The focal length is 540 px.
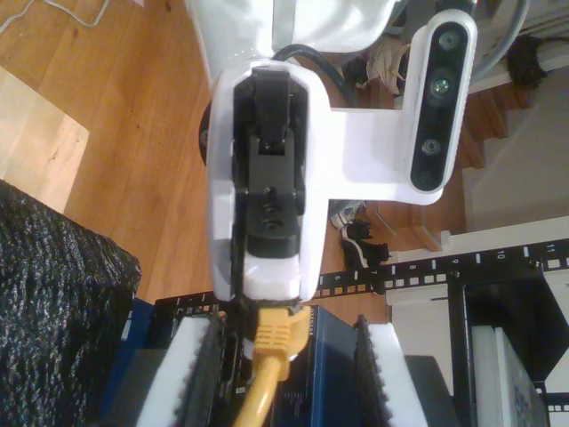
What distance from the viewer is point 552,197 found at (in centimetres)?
463.4

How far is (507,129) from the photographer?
533.2 cm

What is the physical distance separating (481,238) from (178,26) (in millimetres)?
3309

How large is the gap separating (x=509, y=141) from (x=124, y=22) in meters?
4.084

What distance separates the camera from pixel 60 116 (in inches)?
30.19

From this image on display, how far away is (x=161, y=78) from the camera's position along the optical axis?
2390 millimetres

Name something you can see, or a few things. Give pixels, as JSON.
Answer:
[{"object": "cable", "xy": [262, 391]}]

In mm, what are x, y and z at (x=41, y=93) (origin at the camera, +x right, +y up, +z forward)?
(-833, 392, 1821)

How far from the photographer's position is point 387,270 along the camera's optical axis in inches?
23.88

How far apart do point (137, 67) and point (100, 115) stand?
0.339 m

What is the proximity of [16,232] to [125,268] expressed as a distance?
0.155m

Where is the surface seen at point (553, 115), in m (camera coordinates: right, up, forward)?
(2.447, 0.898, 5.093)

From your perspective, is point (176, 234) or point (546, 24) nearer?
point (176, 234)

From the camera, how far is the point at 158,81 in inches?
93.45

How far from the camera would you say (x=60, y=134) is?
75.9 centimetres

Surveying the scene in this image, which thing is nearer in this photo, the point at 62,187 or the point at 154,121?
the point at 62,187

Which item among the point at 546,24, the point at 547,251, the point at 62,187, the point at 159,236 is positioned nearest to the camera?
the point at 547,251

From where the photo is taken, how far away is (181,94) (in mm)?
2506
